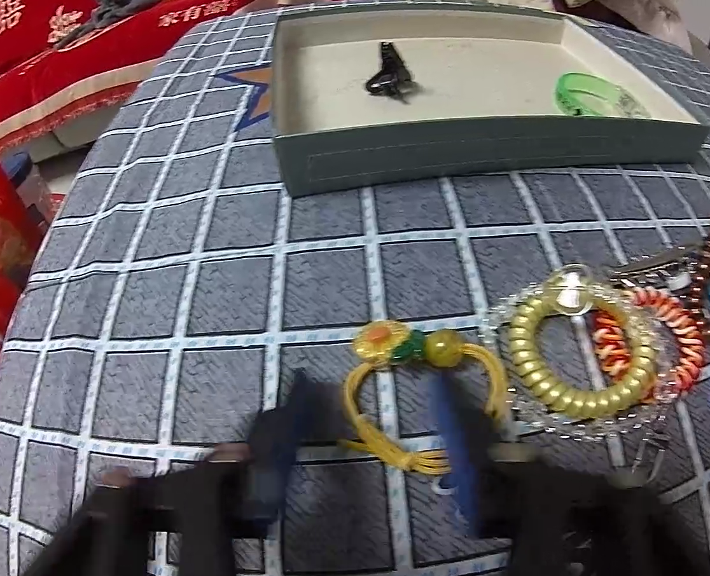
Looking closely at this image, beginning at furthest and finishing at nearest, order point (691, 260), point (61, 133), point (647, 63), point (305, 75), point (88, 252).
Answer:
point (61, 133)
point (647, 63)
point (305, 75)
point (88, 252)
point (691, 260)

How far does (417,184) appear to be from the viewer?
0.617 feet

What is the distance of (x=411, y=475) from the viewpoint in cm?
11.3

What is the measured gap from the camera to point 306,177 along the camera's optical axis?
0.18 m

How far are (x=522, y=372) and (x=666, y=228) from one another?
0.444 feet

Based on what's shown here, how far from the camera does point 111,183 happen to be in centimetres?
20.8

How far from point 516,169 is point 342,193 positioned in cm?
9.4

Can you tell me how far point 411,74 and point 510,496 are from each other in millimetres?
270

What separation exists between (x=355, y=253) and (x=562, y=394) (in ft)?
0.32

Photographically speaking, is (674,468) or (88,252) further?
(88,252)

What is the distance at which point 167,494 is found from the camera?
69 mm

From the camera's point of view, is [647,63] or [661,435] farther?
[647,63]

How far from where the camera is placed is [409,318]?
5.72 inches

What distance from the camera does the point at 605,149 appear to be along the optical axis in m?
0.18

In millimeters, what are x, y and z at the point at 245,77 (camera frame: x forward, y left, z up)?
(275, 90, 169)

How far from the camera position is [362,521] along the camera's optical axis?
105 millimetres

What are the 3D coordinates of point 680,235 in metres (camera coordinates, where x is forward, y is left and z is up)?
(0.162, -0.181, 0.028)
